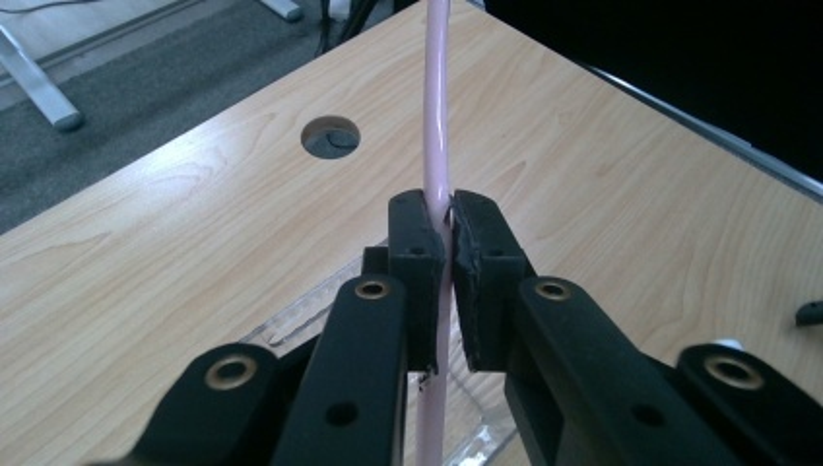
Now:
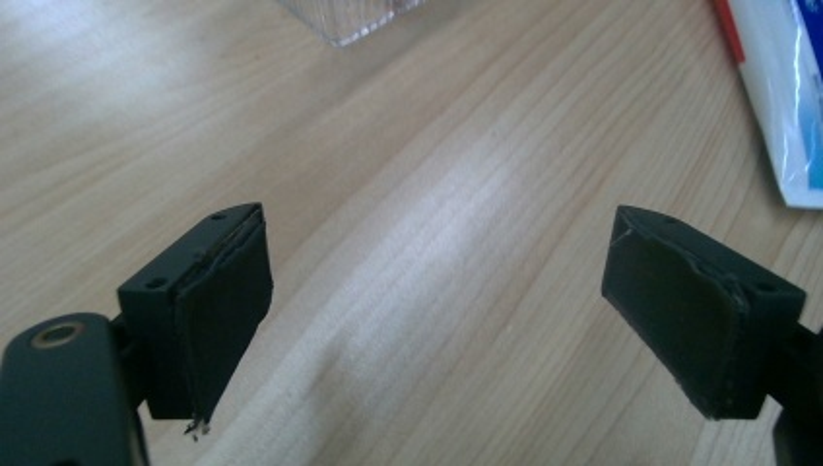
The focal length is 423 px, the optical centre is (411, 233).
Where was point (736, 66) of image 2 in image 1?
out of view
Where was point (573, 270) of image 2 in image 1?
out of view
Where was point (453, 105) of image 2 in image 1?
out of view
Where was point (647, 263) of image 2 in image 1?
on the gripper
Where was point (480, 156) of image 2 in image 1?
out of view
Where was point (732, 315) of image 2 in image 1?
on the gripper
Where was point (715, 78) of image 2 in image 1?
out of view
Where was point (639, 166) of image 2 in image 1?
out of view
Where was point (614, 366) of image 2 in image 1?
out of view
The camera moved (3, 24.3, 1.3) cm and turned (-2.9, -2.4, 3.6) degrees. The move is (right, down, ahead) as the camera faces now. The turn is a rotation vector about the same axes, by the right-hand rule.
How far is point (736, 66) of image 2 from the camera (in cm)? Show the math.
Same point in image 1: out of view, so can't triangulate
Depth ≈ 20.7 cm
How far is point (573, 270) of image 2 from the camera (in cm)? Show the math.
Same point in image 1: out of view, so can't triangulate
Depth ≈ 15.5 cm
